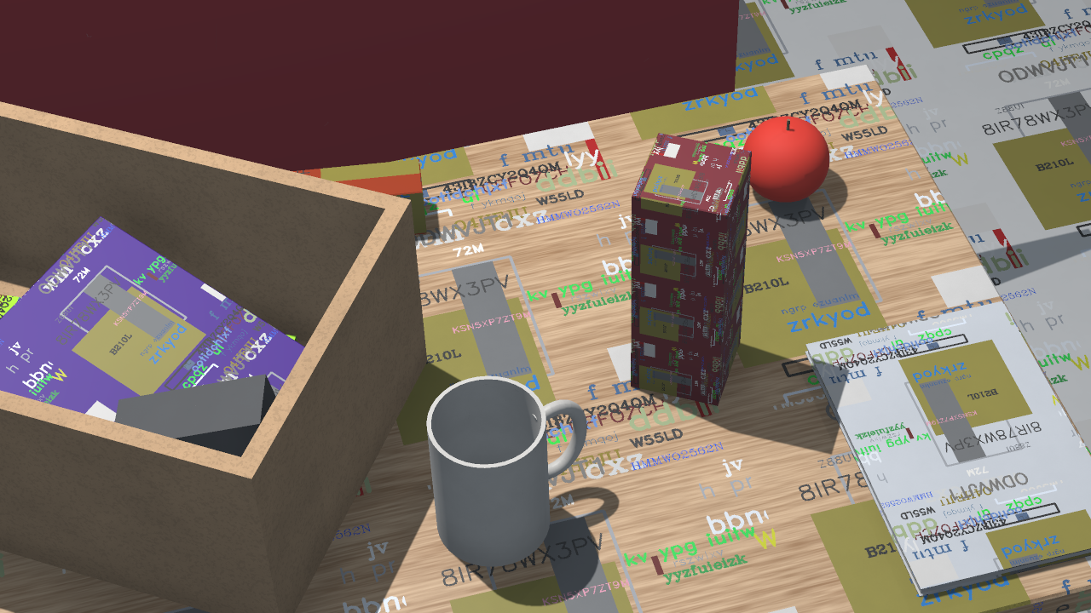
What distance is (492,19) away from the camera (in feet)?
7.05

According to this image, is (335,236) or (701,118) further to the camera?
(701,118)

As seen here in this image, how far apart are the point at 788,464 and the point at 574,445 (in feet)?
0.53

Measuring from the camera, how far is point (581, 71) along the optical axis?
223.2 centimetres

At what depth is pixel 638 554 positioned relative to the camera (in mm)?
1499

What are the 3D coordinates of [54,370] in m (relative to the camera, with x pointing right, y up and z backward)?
(-0.341, -0.045, -1.502)

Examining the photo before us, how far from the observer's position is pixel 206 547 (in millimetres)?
1414

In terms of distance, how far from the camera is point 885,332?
5.318ft

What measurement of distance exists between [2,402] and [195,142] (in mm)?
809

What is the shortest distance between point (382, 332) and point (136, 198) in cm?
22.3

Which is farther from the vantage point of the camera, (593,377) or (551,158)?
(551,158)

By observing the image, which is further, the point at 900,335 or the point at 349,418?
the point at 900,335

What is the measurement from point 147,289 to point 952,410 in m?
0.59

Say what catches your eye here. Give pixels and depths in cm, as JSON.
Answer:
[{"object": "mug", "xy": [500, 494], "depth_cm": 143.7}]

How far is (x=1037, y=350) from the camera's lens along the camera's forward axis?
8.882 feet

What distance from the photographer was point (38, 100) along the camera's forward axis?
6.796 feet

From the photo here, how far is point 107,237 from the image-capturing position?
1563 millimetres

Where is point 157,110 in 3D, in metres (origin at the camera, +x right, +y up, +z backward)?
(-0.381, 0.193, -2.119)
